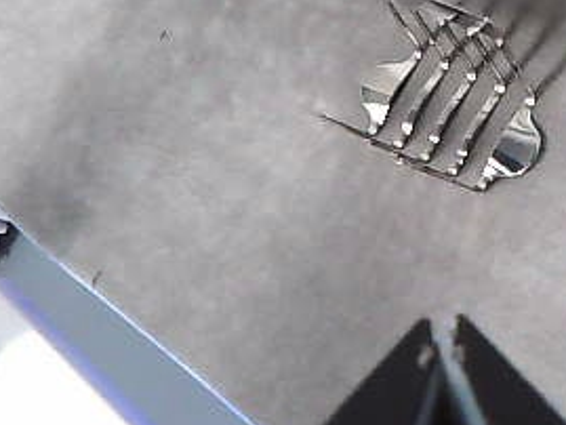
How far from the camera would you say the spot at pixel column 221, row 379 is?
510 mm
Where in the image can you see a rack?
column 447, row 97
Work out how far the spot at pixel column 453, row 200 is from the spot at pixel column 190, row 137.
187 mm
